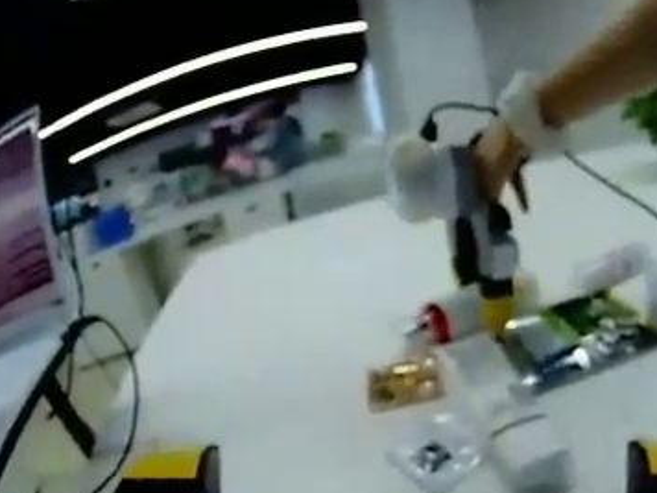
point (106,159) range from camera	478.3 cm
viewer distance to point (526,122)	28.3 cm
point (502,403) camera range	22.3 cm
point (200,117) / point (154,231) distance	291.9 cm
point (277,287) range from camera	67.4 cm
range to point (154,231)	251.2 cm
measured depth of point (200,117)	488.5 cm
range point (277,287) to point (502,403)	49.5 cm
